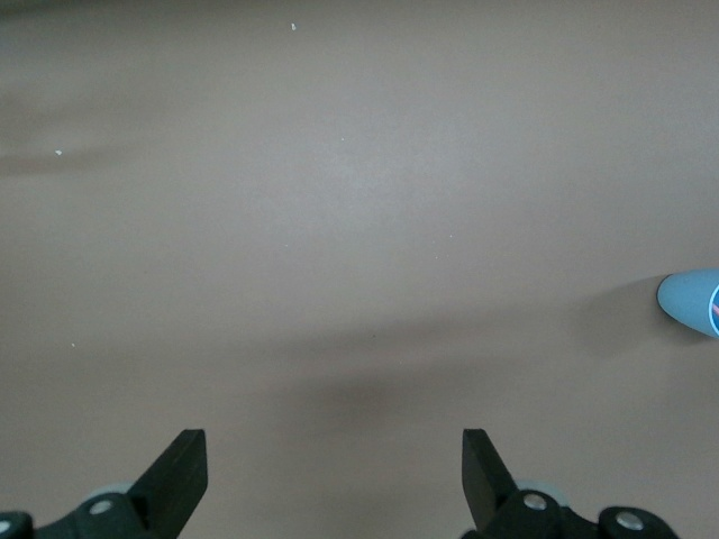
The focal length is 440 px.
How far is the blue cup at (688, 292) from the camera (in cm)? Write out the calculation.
Actual span ≈ 6.1 cm
Endpoints: (688, 272), (688, 326)
Span in pixels = 326 - 272 = 54 px
Distance = focal length * actual span / span in pixels = 440 * 6.1 / 54 = 49.7 cm
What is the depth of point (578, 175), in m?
0.52
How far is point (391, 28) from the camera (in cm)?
50.6
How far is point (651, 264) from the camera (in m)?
0.52
